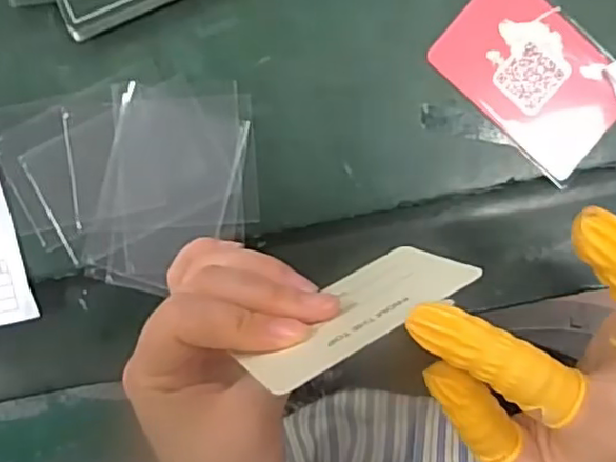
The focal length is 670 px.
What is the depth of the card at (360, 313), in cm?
24.2
